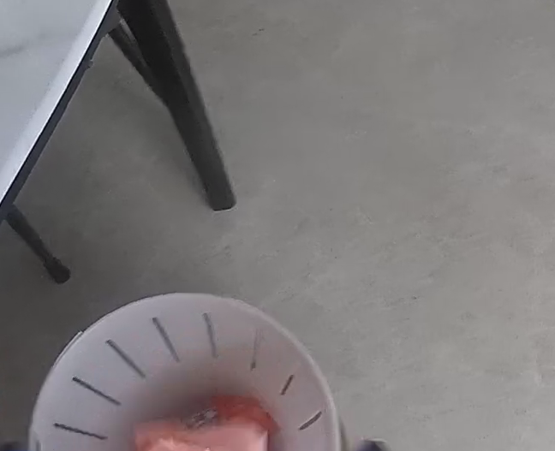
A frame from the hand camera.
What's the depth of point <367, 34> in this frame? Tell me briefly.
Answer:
Roughly 1325 millimetres from the viewpoint.
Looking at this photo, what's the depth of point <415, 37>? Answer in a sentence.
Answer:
Its depth is about 1324 millimetres.
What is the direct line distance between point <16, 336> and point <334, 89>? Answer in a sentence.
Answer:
The distance is about 898 millimetres.
